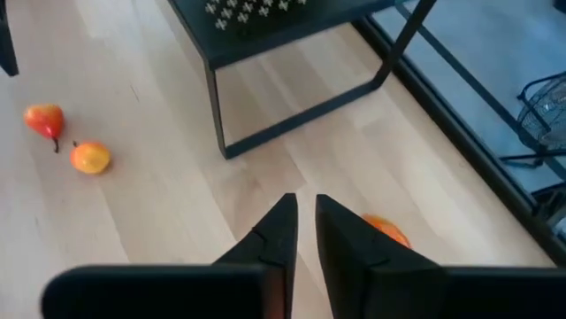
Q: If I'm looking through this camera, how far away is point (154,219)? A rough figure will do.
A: Depth: 28cm.
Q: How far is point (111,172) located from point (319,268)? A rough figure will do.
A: Close to 23cm.
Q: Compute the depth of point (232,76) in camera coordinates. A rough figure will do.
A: Estimated at 36cm.
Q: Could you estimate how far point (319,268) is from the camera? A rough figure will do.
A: Around 28cm.
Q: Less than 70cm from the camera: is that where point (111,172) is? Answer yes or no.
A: yes
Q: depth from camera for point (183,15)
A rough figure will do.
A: Around 19cm.
